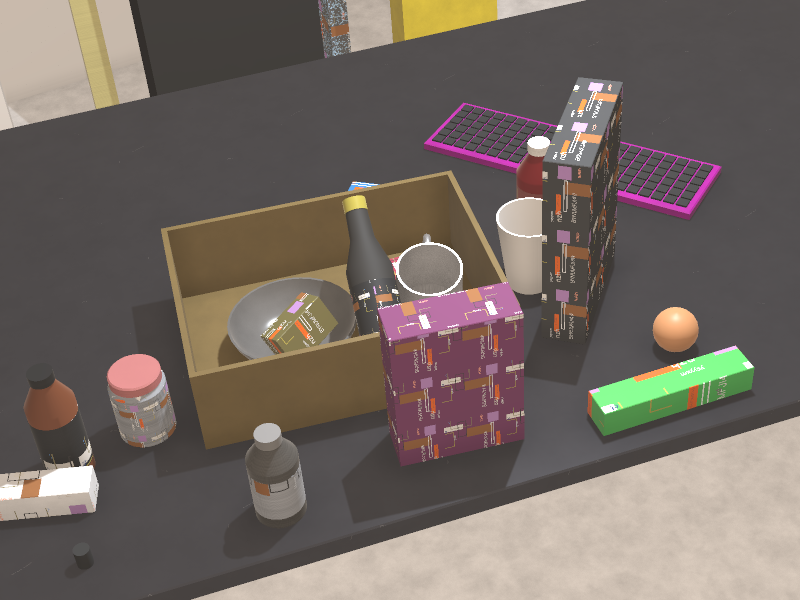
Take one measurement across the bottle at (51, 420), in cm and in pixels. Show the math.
Physical span ≈ 5.6 cm
Endpoints: (30, 427), (79, 411)
Span in the image = √((79 - 30)² + (427 - 411)²) = 52 px
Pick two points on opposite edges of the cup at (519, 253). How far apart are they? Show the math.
Physical span ≈ 12.5 cm
Endpoints: (519, 199), (519, 292)
Span in the image = 292 - 199 = 93 px
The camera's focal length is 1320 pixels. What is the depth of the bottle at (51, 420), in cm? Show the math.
Depth = focal length × physical span / span in the image = 1320 × 5.6 / 52 = 142.2 cm
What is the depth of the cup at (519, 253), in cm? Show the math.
Depth = focal length × physical span / span in the image = 1320 × 12.5 / 93 = 177.4 cm
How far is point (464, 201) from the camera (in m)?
1.743
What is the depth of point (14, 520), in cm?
152.7
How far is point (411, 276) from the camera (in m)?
1.719
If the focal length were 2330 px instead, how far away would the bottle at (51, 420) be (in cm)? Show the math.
Depth = focal length × physical span / span in the image = 2330 × 5.6 / 52 = 250.9 cm
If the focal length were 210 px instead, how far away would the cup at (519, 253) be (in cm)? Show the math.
Depth = focal length × physical span / span in the image = 210 × 12.5 / 93 = 28.2 cm
